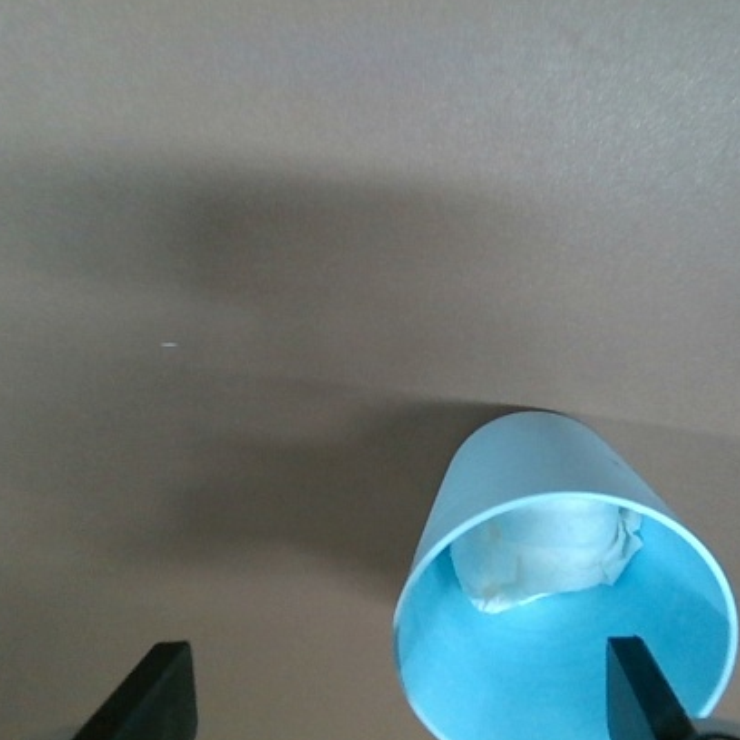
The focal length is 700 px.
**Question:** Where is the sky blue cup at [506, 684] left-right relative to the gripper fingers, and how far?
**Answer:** right: 1.1 in

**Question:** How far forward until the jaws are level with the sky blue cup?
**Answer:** 0.9 in

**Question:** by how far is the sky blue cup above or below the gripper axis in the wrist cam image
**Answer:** down: 0.9 in

